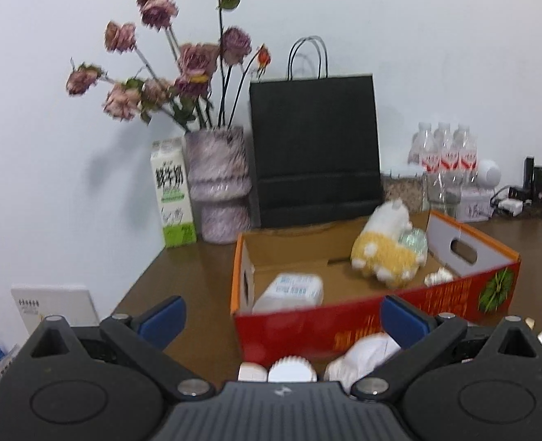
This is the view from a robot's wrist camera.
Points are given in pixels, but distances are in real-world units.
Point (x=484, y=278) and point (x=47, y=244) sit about one hundred seven centimetres from each other.
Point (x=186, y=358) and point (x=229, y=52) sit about forty-eight centimetres from each other.
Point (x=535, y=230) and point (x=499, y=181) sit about twenty-seven centimetres from each other.
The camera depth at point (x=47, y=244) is seventy-eight centimetres.
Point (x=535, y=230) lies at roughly forty-nine centimetres from the camera.
